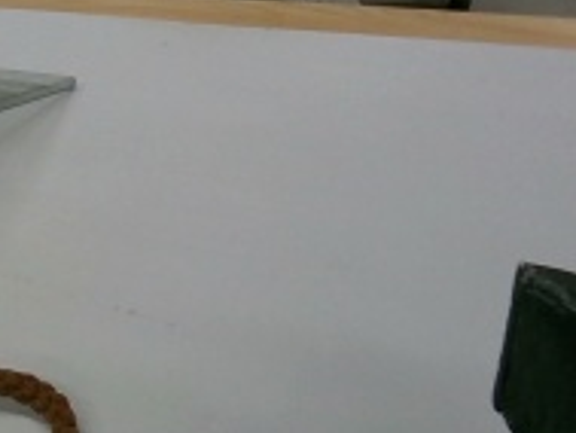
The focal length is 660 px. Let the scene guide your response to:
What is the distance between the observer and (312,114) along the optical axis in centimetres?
32.1

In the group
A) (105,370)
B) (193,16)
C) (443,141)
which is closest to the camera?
(105,370)

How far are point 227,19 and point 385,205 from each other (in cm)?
24.8

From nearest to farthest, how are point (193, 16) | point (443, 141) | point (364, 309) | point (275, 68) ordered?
point (364, 309) → point (443, 141) → point (275, 68) → point (193, 16)

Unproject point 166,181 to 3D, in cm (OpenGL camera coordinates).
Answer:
(-5.1, 1.5, -27.5)

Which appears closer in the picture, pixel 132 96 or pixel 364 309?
pixel 364 309

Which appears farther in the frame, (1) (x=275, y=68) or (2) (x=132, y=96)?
(1) (x=275, y=68)

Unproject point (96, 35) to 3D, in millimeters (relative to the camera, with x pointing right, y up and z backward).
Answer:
(-116, 110, -392)

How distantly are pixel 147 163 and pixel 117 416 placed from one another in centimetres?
13.2

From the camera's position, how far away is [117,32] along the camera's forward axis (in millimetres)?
395

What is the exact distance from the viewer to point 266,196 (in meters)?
0.269

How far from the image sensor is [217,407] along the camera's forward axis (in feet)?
0.615

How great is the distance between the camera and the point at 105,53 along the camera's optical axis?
372 millimetres

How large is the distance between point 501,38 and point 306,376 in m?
0.305

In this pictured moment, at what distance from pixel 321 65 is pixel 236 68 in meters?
0.044

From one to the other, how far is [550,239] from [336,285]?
7.9 cm

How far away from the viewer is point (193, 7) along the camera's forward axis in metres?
0.482

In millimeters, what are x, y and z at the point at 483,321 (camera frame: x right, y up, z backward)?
(59, -33, -221)

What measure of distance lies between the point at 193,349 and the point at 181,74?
190 millimetres

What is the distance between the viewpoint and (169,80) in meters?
0.346

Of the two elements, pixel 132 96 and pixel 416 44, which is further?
pixel 416 44

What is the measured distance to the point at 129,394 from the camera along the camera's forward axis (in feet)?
0.619

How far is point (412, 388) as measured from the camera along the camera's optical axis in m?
0.198
